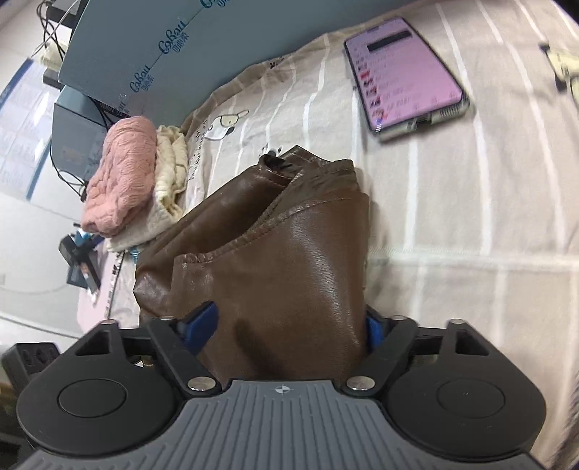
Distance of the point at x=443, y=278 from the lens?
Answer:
12.8 centimeters
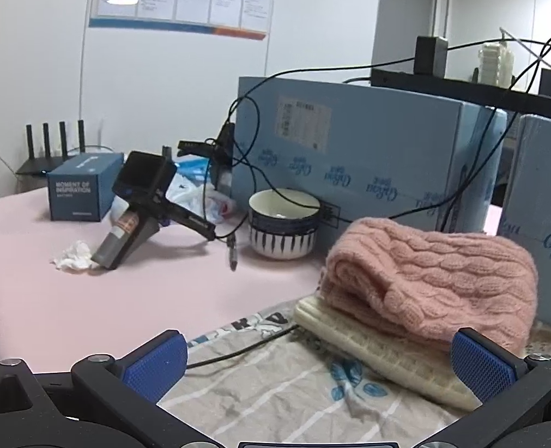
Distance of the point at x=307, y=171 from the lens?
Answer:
65.3 centimeters
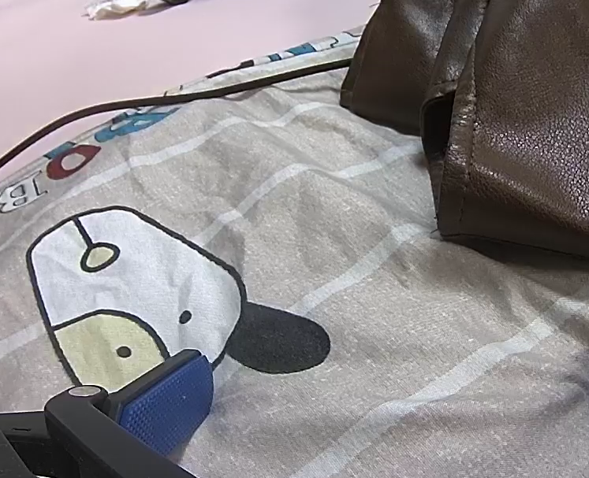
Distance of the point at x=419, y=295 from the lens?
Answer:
16.2 centimeters
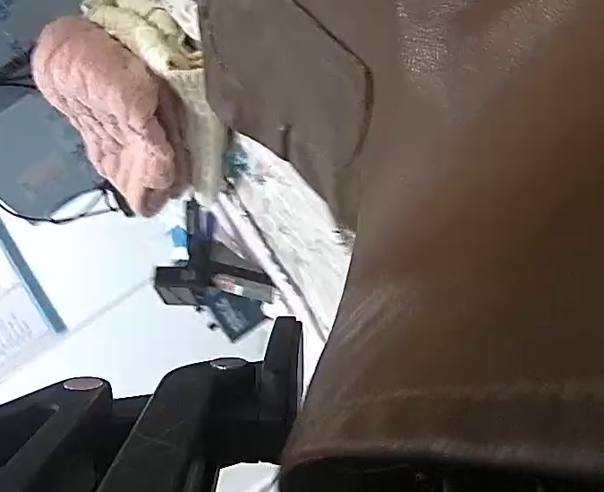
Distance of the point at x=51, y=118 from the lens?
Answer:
84.0 centimeters
